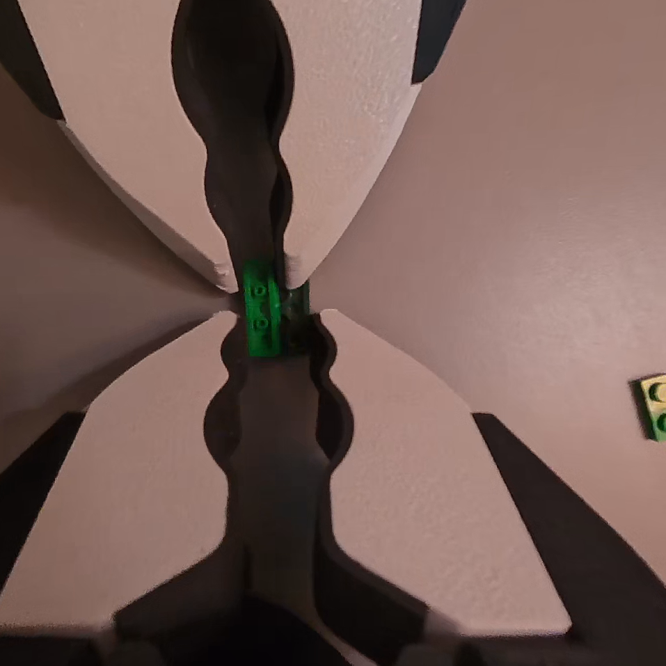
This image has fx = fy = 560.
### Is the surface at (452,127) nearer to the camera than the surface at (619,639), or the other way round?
the surface at (619,639)

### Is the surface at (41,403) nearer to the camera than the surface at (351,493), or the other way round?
the surface at (351,493)

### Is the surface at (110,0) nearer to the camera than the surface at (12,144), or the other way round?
the surface at (110,0)

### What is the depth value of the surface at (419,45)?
0.097 m

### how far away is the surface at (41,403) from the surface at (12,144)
0.069 m

